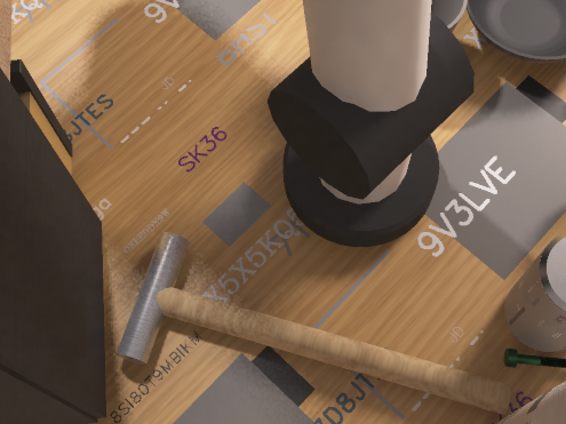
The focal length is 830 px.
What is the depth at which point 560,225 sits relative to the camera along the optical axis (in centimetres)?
73.4

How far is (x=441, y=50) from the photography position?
57.8 cm

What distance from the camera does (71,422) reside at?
26.26 inches

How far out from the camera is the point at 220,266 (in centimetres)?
72.8

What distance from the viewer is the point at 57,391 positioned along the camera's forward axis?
560 mm

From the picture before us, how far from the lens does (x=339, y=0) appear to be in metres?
0.47

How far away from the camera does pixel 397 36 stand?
19.45 inches

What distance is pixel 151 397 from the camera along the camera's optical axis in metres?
0.69

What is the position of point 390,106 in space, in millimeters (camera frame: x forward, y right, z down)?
(561, 72, -71)

